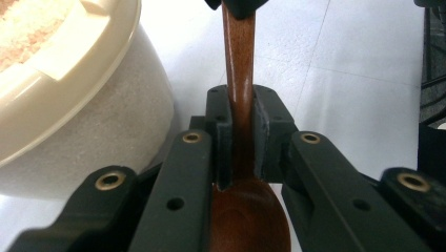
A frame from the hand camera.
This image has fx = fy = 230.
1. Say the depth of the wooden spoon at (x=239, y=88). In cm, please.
9.6 centimeters
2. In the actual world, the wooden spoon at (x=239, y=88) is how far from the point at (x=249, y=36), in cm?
2.1 centimeters
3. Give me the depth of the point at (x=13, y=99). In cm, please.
9.5 centimeters
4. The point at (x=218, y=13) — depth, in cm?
32.9 centimeters
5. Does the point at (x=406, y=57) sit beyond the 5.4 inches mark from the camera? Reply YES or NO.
YES
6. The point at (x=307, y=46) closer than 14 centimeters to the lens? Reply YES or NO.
NO
